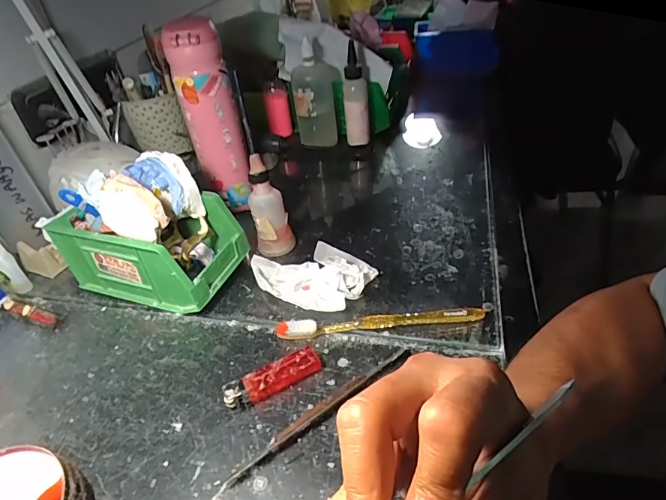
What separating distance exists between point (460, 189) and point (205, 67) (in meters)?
0.34

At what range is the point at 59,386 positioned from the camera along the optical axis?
389mm

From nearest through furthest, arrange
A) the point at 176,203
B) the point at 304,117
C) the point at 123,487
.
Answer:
the point at 123,487
the point at 176,203
the point at 304,117

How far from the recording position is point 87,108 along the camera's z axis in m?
0.61

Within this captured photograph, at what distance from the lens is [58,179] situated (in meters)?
0.57

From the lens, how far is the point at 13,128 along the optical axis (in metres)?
0.58

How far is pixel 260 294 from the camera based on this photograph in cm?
45.6

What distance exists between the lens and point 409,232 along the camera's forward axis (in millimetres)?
506

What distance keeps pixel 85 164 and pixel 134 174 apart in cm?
18.7

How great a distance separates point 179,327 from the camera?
431 mm

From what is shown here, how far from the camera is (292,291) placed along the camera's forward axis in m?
0.45

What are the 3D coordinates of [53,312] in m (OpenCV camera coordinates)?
(-0.295, 0.066, 0.463)

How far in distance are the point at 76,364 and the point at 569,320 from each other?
427 millimetres

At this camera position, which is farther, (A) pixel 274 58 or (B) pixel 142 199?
(A) pixel 274 58

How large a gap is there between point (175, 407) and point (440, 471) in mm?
280

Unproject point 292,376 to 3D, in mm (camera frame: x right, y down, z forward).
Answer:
(-34, 105, 361)

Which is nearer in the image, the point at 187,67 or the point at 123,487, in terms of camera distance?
the point at 123,487

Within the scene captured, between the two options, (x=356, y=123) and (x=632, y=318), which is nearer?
(x=632, y=318)

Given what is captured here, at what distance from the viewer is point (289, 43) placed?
0.65 metres

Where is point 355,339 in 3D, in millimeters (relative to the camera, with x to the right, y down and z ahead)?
(20, 82, 399)

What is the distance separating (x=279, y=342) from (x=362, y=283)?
3.87 inches

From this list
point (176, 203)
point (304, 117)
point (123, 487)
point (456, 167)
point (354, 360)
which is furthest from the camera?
point (304, 117)

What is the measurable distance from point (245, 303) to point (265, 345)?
0.06 metres
